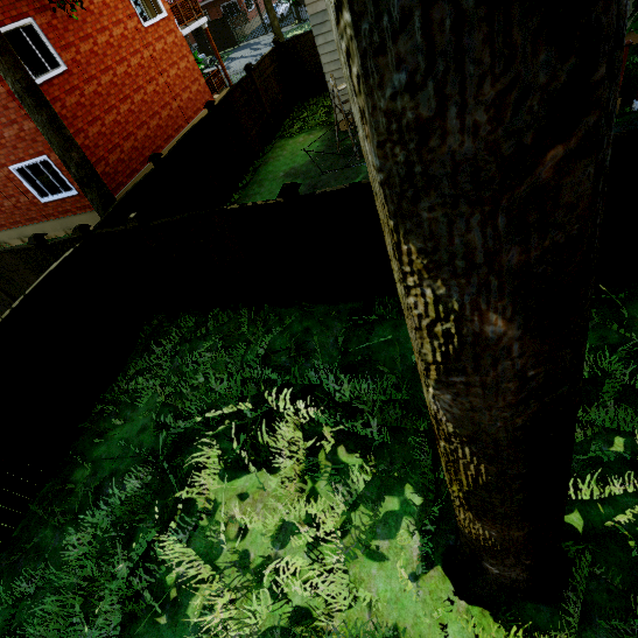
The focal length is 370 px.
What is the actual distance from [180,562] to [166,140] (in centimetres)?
1677

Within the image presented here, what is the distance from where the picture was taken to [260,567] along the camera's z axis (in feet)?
14.6

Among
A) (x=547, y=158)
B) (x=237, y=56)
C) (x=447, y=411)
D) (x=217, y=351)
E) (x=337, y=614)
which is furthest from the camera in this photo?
(x=237, y=56)

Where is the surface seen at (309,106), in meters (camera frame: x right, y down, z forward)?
(-0.38, -9.23, 16.49)

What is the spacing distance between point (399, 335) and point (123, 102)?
14.9m

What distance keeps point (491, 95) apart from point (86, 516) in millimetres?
7521

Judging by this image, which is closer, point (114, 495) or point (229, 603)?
point (229, 603)

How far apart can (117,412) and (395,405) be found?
548 centimetres

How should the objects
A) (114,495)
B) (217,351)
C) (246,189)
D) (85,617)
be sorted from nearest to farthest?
(85,617) → (114,495) → (217,351) → (246,189)

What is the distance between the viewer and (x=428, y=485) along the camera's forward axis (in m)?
4.58

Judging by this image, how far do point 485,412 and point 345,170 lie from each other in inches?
416

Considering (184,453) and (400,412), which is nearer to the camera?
(400,412)

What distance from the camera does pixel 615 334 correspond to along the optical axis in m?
5.00

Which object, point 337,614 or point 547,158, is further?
point 337,614

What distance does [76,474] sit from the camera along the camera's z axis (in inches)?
262

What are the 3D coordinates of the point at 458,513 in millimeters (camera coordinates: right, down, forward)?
(1199, 1668, 3130)

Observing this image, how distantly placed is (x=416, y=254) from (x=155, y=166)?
388 inches

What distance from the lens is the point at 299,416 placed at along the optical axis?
5.75 m

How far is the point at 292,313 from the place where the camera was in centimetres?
767

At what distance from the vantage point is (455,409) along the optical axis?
1981mm

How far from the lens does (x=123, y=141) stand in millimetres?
14599

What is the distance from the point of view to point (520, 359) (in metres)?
1.53

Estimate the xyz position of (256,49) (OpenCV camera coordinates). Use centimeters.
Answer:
(-539, -2325, 3288)
